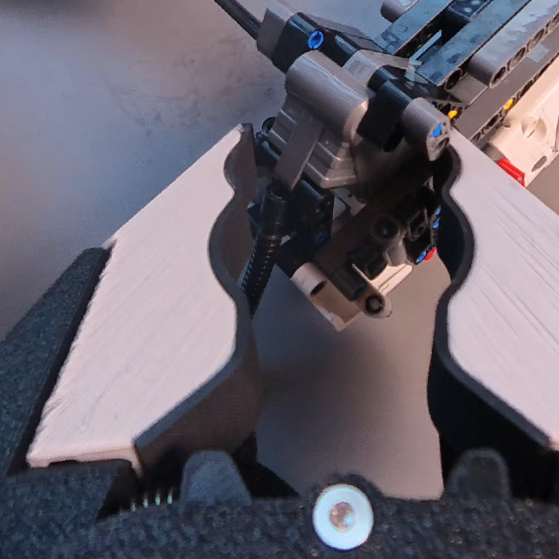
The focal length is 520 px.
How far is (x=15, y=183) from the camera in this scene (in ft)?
0.81

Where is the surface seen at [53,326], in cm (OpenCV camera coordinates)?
(-3.2, 0.5, 8.4)

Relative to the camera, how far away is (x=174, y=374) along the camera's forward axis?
76mm

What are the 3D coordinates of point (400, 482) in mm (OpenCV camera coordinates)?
(39, 60, 174)

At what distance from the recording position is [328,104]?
0.372 feet

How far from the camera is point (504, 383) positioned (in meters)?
0.07

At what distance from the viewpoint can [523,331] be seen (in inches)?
2.95

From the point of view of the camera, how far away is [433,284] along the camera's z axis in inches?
7.22

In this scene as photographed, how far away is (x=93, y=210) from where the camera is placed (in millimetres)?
231

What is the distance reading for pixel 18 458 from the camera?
7.0 cm

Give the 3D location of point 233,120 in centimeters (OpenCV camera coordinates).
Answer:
(-1.9, -7.2, 22.3)

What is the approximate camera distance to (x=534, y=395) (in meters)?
0.07
